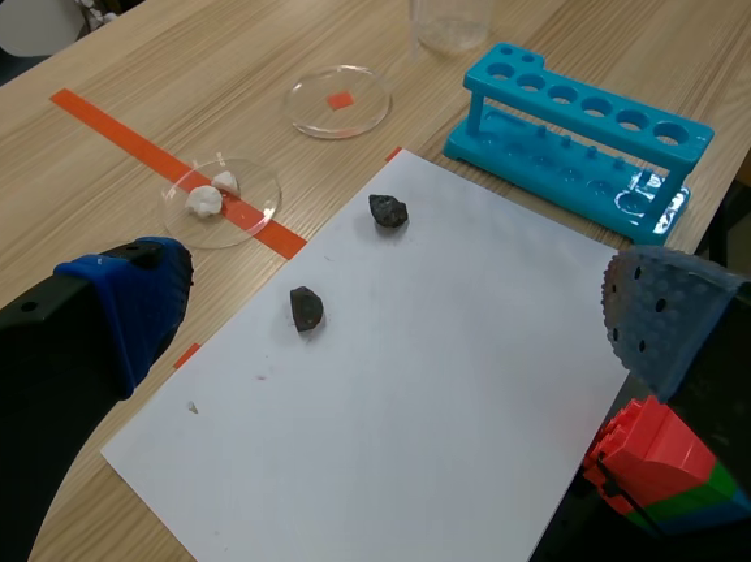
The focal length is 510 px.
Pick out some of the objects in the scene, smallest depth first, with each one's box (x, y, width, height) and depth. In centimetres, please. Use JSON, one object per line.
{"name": "red toy block", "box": [583, 397, 133, 117], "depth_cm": 23.3}
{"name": "white paper sheet", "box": [104, 152, 521, 410], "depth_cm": 30.5}
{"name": "black rock", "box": [290, 286, 34, 47], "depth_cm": 32.2}
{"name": "blue test tube rack", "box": [444, 43, 269, 202], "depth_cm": 34.7}
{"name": "black rock", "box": [368, 195, 41, 34], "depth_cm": 35.7}
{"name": "white rock", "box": [186, 186, 37, 33], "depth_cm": 38.2}
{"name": "clear petri dish", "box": [160, 157, 121, 93], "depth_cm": 38.6}
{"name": "white rock", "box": [212, 170, 27, 28], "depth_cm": 39.4}
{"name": "clear petri dish", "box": [284, 65, 108, 74], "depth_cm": 45.6}

